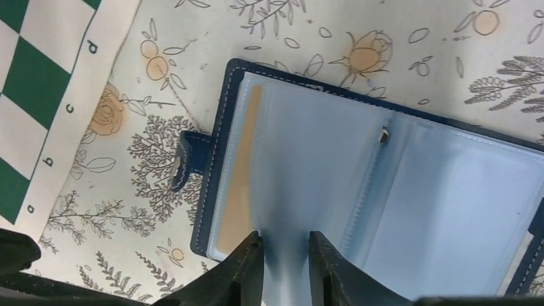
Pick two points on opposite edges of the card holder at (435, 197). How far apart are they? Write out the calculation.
Physical span ≈ 16.4 cm
Opposite edges: (204, 173), (536, 267)
Span in the image = √((536 − 204)² + (267 − 173)²) = 345 px
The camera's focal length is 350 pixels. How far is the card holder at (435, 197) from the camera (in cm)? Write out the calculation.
Depth = focal length × physical span / span in the image = 350 × 16.4 / 345 = 16.6 cm
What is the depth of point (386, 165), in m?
0.156
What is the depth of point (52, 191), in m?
0.211
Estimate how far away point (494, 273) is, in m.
0.161
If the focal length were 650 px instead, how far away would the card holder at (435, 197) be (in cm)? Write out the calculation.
Depth = focal length × physical span / span in the image = 650 × 16.4 / 345 = 30.9 cm
